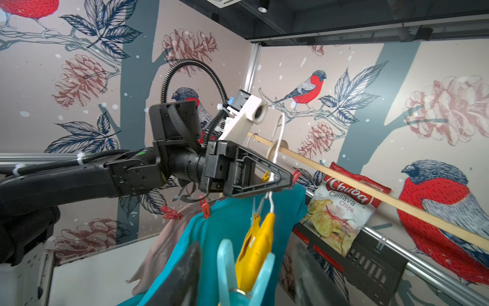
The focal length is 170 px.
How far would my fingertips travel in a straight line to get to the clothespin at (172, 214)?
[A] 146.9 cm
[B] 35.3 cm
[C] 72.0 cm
[B] 35.3 cm
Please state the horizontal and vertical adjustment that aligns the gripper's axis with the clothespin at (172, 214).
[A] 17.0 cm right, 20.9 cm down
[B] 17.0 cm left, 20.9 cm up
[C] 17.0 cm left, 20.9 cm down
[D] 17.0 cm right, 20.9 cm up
[C] 17.0 cm left, 20.9 cm down
